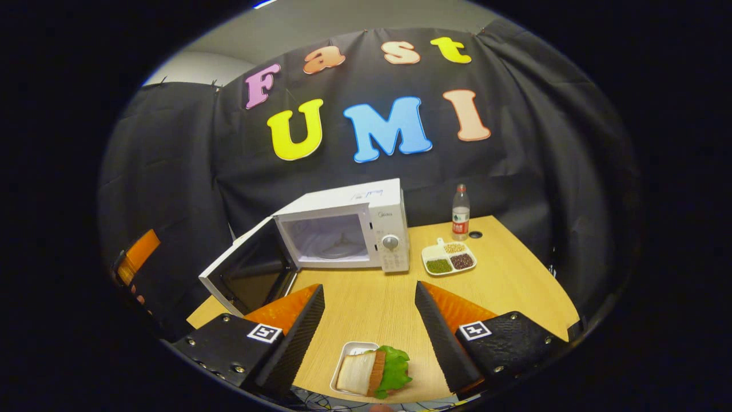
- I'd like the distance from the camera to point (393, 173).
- About 77.2 centimetres
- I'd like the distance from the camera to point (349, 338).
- About 30.0 centimetres
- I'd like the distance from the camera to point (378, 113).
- About 70.4 centimetres
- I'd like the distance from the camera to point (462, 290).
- About 37.4 centimetres
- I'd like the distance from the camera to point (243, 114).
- About 76.2 centimetres
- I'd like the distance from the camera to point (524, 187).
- About 65.4 centimetres
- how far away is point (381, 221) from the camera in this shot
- About 45.0 centimetres
